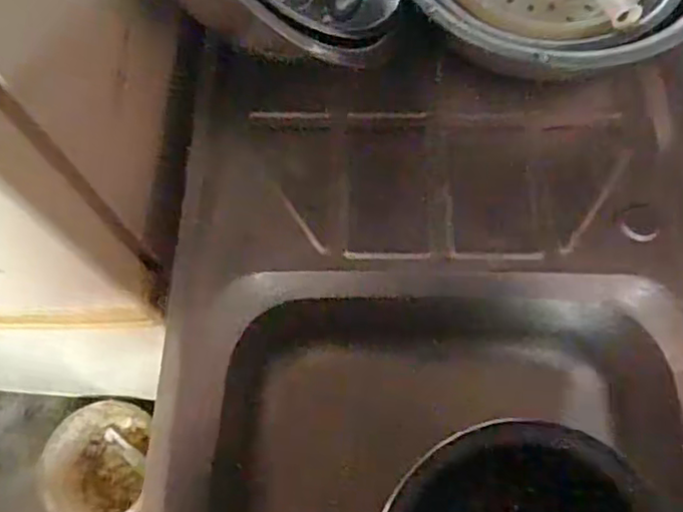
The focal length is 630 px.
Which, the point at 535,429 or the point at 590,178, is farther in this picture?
the point at 590,178

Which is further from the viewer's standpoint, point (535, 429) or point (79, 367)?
point (79, 367)

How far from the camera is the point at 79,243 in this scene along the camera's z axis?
495 mm

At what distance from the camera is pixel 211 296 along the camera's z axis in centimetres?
59.4

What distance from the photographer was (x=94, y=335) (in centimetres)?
108.6

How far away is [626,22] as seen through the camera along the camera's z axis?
1.883 ft

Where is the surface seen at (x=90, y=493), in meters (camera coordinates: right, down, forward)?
(-0.484, 0.454, 1.273)

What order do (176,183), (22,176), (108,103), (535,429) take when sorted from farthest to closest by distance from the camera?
1. (176,183)
2. (108,103)
3. (535,429)
4. (22,176)

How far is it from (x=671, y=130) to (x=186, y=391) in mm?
527

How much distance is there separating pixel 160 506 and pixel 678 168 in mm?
550

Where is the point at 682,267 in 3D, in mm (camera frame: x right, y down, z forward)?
(306, 9, 570)

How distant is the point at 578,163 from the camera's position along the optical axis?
2.086 ft

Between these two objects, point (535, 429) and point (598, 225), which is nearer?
point (535, 429)

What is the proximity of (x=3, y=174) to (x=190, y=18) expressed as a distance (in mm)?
268

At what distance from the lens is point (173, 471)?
0.536 metres

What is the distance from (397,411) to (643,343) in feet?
0.804

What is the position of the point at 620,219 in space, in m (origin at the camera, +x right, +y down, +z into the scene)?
(0.266, -0.036, 0.602)

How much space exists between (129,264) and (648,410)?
48.1 cm

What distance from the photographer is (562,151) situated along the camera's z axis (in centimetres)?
64.4

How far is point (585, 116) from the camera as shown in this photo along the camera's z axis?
65.5 centimetres

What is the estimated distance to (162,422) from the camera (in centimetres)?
55.6

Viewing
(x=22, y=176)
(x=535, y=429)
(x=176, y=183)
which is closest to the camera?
(x=22, y=176)

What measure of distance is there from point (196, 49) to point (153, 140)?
0.319 ft
